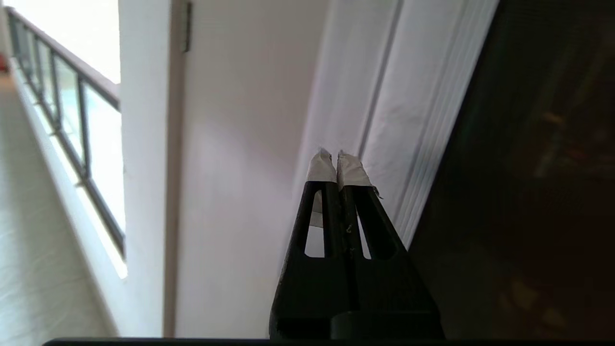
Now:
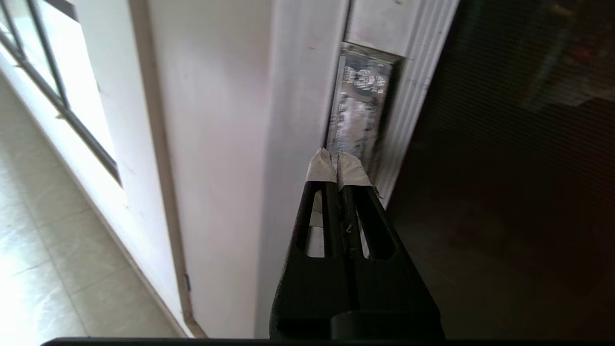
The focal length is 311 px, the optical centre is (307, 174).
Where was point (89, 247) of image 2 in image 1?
[76, 319]
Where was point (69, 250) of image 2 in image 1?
[54, 321]
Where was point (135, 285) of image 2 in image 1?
out of view
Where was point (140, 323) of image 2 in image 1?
out of view
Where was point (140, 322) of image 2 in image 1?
out of view
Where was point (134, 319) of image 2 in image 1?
out of view
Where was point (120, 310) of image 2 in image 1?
out of view
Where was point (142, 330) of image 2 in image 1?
out of view
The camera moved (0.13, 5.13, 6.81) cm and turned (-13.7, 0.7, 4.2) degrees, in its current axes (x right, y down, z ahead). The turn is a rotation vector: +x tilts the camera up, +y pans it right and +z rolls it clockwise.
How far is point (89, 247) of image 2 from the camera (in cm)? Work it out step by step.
Match in image 1: (76, 319)
Lens distortion: small
With the camera's turn undone = (76, 319) rotated by (13.7, -0.7, -4.2) degrees = (97, 252)
Parallax in x = 97 - 89 = 8 px, too small to triangulate
Estimated depth ≈ 175.5 cm
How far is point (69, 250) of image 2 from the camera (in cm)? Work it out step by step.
Match in image 1: (54, 321)
Lens distortion: small
With the camera's turn undone = (54, 321) rotated by (13.7, -0.7, -4.2) degrees = (77, 255)
Parallax in x = 77 - 69 = 8 px, too small to triangulate
Estimated depth ≈ 173.2 cm
